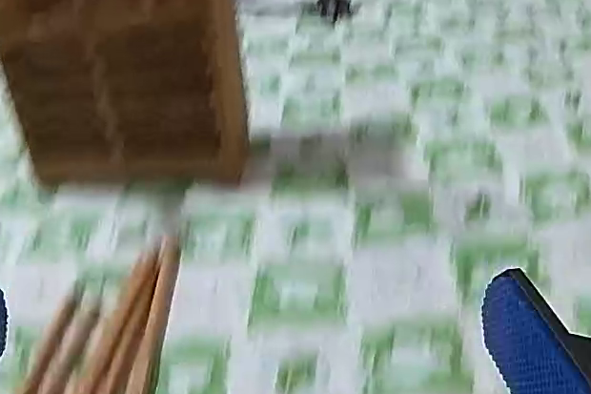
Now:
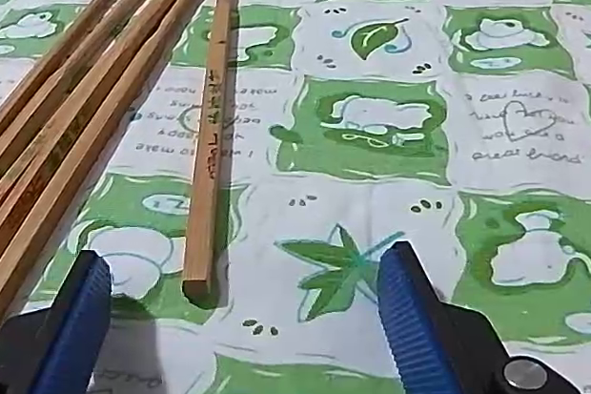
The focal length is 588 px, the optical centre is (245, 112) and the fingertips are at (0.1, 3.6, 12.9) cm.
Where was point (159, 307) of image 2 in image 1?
out of view
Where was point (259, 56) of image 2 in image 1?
out of view
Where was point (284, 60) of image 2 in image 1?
out of view
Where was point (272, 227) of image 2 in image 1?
out of view
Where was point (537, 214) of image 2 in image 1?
out of view
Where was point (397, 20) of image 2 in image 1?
[317, 348]
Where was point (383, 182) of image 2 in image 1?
out of view
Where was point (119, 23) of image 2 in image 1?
[77, 355]
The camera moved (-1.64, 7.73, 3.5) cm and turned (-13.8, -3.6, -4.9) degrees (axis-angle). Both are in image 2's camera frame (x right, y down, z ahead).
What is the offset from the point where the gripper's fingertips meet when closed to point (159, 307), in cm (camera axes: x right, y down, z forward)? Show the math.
In image 1: out of view, so can't triangulate
Depth by eye ≈ 12.2 cm
Right of the camera ≈ -1.9 cm
Down from the camera ≈ 4.2 cm
Offset = (right, down, depth) - fingertips = (-1.9, 4.2, 12.2) - (0.1, 3.6, 12.9) = (-2.0, 0.6, -0.7) cm
Between the fingers? yes
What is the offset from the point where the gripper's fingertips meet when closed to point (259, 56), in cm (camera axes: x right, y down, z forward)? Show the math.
In image 1: out of view, so can't triangulate
Depth by eye ≈ 19.6 cm
Right of the camera = (x - centre x) * depth / focal length = (259 - 245) * 19.6 / 588 = 0.5 cm
Down from the camera = (y - centre y) * depth / focal length = (56 - 112) * 19.6 / 588 = -1.9 cm
Offset = (right, down, depth) - fingertips = (0.5, -1.9, 19.6) - (0.1, 3.6, 12.9) = (0.4, -5.5, 6.7) cm
Between the fingers? no
